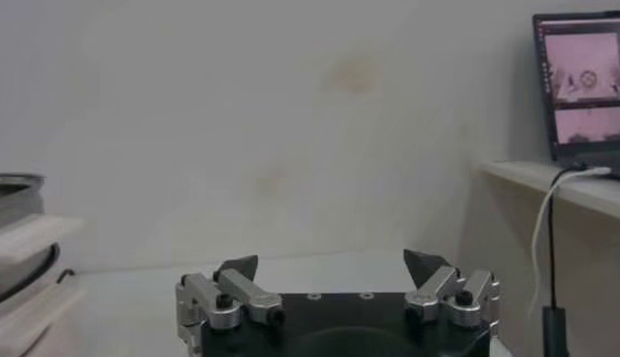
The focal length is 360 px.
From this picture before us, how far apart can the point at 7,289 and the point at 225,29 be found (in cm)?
46.8

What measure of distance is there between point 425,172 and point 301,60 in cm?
30.8

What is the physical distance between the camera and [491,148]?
69.2 centimetres

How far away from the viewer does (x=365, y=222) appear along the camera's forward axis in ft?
2.26

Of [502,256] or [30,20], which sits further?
[502,256]

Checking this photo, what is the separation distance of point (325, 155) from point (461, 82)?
0.932 ft

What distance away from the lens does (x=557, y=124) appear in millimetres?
623

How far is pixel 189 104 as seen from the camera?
61.6cm

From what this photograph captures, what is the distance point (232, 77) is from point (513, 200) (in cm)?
58.8

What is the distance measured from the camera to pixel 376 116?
65.4 cm

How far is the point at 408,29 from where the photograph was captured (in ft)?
2.07

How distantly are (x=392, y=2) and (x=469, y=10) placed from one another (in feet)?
0.47

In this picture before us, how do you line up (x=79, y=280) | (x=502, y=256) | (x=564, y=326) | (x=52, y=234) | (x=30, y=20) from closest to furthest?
1. (x=52, y=234)
2. (x=564, y=326)
3. (x=30, y=20)
4. (x=79, y=280)
5. (x=502, y=256)

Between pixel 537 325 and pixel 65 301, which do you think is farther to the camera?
pixel 537 325

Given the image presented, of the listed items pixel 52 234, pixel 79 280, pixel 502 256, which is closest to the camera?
pixel 52 234

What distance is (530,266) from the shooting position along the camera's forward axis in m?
0.75

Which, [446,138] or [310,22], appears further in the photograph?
[446,138]

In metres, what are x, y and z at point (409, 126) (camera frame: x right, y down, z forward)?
(0.184, -0.095, 0.665)

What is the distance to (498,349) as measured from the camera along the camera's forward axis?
0.41 m

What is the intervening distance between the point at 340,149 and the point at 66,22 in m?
0.49

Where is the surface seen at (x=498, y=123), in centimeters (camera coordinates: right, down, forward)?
(35.9, -10.5, 68.4)

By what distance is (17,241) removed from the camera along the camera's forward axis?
257 millimetres

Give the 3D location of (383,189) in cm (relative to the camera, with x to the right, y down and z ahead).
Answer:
(13.8, 2.1, 68.1)
